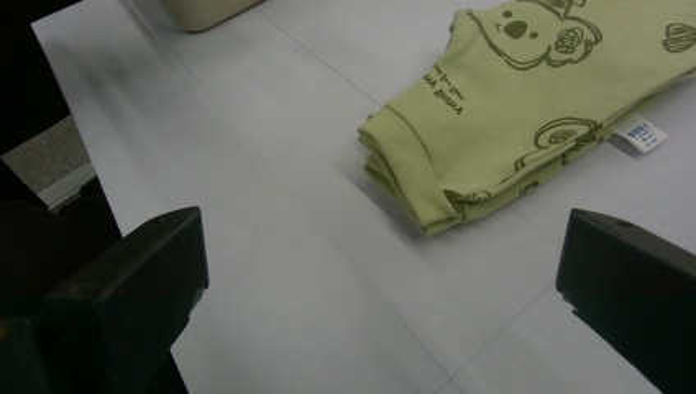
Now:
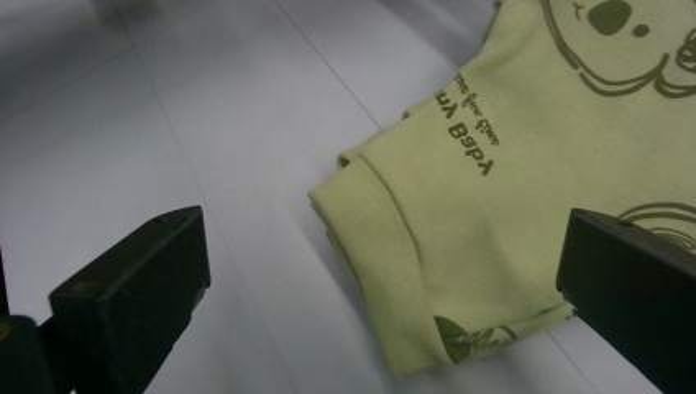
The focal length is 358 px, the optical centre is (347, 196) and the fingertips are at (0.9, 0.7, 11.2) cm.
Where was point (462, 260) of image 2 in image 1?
[453, 160]
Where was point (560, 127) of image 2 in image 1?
[498, 88]
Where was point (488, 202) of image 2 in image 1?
[463, 128]
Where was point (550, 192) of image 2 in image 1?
[497, 122]
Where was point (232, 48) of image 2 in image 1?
[273, 75]
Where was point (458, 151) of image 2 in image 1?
[441, 103]
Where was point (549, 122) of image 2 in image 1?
[491, 85]
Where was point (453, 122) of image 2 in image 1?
[436, 89]
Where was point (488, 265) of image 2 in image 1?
[468, 162]
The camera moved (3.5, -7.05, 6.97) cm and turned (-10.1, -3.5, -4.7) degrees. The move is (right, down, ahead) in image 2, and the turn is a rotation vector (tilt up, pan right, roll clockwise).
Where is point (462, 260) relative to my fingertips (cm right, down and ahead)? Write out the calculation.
Match in image 1: (453, 160)
Lens distortion: small
Corrected for the turn = (453, 160) rotated by (10.1, 3.5, 4.7) degrees = (487, 103)
Disparity in y = 103 - 260 = -157 px
Pixels from centre = 103 - 196 = -93 px
Depth = (focal length * move down - pixels from centre * move ahead) / disparity = (358 * (-7.05) - (-93) * 6.97) / (-157) = (-2523.9 - (-648.21)) / (-157) = -1875.69 / (-157) = 11.9 cm
Right of the camera = (x - centre x) * depth / focal length = (462 - 347) * 11.9 / 358 = 3.8 cm
Down from the camera = (y - centre y) * depth / focal length = (260 - 196) * 11.9 / 358 = 2.1 cm
Offset = (right, down, depth) - fingertips = (3.8, 2.1, 11.9) - (0.9, 0.7, 11.2) = (2.9, 1.4, 0.7) cm
Between the fingers? maybe
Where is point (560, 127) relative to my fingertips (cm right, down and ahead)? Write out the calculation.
Match in image 1: (498, 88)
Lens distortion: small
Corrected for the turn = (498, 88) rotated by (10.1, 3.5, 4.7) degrees = (549, 25)
Disparity in y = 25 - 127 = -102 px
Pixels from centre = 25 - 196 = -171 px
Depth = (focal length * move down - pixels from centre * move ahead) / disparity = (358 * (-7.05) - (-171) * 6.97) / (-102) = (-2523.9 - (-1191.87)) / (-102) = -1332.03 / (-102) = 13.1 cm
Right of the camera = (x - centre x) * depth / focal length = (560 - 347) * 13.1 / 358 = 7.8 cm
Down from the camera = (y - centre y) * depth / focal length = (127 - 196) * 13.1 / 358 = -2.5 cm
Offset = (right, down, depth) - fingertips = (7.8, -2.5, 13.1) - (0.9, 0.7, 11.2) = (6.9, -3.2, 1.9) cm
Between the fingers? no
